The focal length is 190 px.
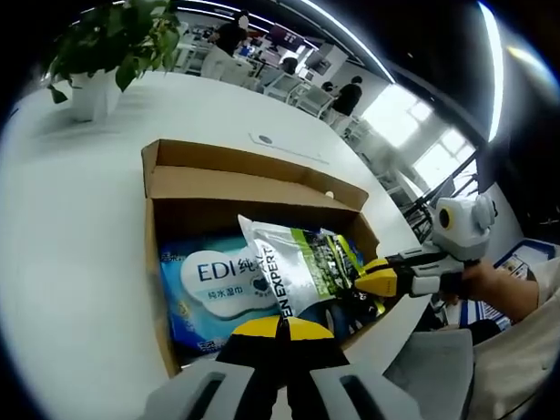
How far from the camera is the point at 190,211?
0.156 m

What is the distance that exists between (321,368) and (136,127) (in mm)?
466

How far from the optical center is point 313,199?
27.6 cm

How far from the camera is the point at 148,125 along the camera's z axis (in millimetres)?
315

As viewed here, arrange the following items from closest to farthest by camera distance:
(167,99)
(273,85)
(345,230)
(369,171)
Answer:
(345,230) → (167,99) → (369,171) → (273,85)

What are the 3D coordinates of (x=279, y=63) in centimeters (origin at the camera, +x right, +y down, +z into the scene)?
(-3.3, -234.9, 239.8)

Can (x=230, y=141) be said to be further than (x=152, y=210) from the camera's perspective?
Yes

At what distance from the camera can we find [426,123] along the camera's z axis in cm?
324.8

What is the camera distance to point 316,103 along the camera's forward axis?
2.895 m

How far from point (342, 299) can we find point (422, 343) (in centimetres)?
34.3

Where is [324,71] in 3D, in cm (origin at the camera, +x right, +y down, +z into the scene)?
(82.5, -270.8, 293.3)

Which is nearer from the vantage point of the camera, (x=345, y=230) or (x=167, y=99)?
(x=345, y=230)

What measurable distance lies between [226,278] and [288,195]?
0.135 metres

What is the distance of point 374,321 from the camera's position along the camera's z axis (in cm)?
17.8

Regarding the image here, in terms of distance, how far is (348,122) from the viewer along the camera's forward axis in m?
3.464

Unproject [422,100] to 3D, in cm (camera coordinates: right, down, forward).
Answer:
(347.3, -286.3, 322.1)

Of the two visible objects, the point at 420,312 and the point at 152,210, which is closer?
the point at 152,210

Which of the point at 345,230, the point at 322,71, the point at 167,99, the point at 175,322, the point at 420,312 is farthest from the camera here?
the point at 322,71

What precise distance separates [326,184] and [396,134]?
4.862 metres

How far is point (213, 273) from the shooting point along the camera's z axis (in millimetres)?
167

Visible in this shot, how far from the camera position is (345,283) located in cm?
18.1

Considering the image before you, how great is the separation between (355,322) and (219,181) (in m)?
0.233

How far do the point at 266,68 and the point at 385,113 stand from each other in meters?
3.346
